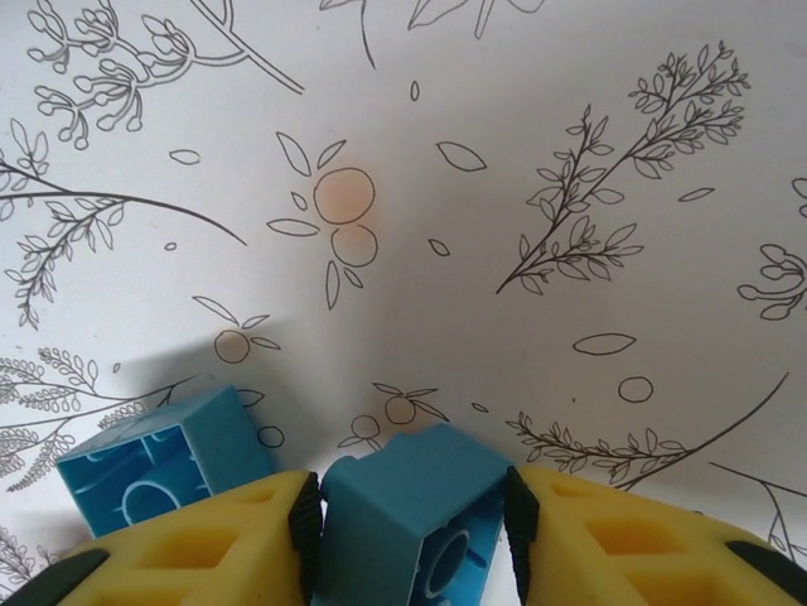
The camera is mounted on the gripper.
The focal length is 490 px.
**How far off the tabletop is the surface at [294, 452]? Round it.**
Its height is 0 cm.

